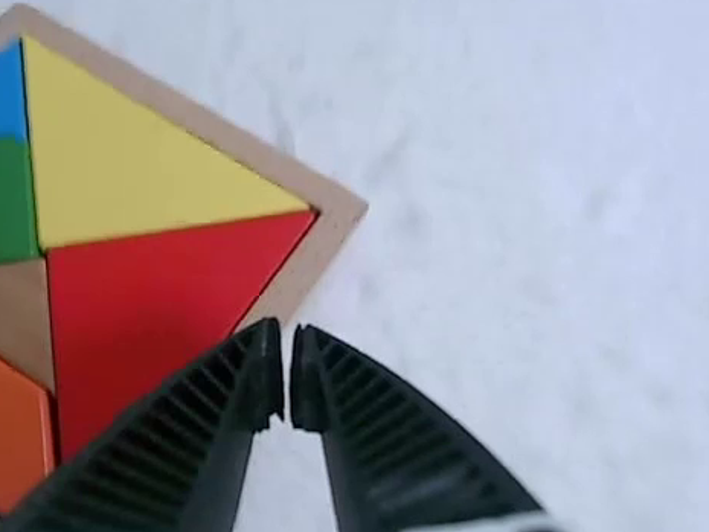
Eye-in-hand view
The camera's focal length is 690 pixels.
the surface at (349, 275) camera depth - 7.3 in.
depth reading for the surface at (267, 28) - 8.5 in.
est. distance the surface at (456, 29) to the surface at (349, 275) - 3.8 in.
